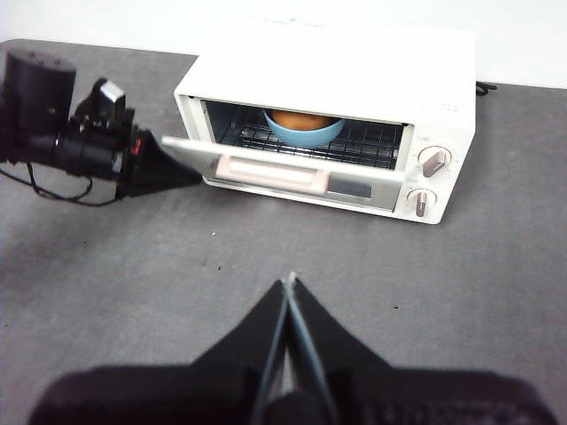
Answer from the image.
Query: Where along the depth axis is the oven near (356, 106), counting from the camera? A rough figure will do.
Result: approximately 18 inches
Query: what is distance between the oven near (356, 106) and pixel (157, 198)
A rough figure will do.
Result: approximately 14 inches
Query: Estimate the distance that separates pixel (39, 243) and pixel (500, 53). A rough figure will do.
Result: approximately 34 inches
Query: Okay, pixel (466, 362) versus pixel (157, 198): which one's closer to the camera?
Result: pixel (466, 362)
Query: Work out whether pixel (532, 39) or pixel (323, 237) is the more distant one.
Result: pixel (532, 39)
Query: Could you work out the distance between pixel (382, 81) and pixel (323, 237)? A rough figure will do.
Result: approximately 9 inches
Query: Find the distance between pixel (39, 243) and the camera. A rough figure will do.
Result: approximately 24 inches
